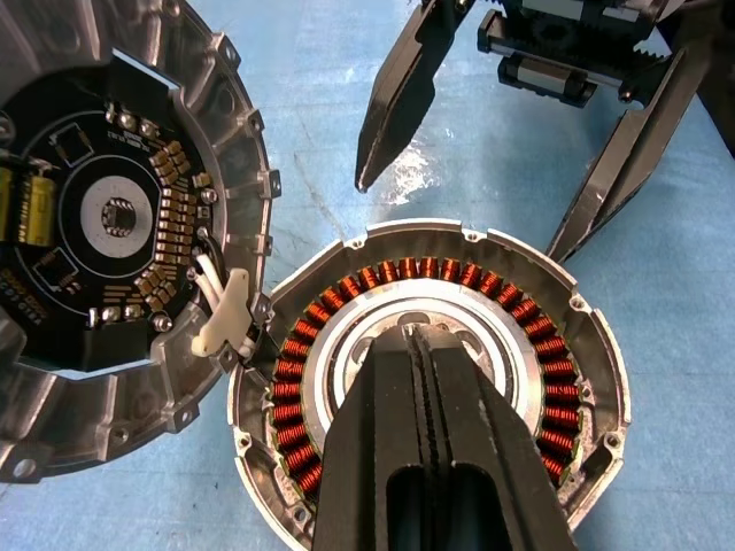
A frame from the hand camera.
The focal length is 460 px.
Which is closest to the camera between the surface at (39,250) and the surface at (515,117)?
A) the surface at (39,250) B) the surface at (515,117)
A) the surface at (39,250)
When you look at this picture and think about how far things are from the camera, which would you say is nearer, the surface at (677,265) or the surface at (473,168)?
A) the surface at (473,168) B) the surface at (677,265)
B) the surface at (677,265)
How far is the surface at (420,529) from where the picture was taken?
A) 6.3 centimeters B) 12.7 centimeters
A) 6.3 centimeters
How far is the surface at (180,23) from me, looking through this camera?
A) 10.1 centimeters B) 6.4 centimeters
A) 10.1 centimeters
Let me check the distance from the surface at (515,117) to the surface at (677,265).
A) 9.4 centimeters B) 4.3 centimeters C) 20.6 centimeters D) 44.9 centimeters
A) 9.4 centimeters
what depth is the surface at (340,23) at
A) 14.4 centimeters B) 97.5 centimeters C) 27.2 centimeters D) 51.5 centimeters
C) 27.2 centimeters
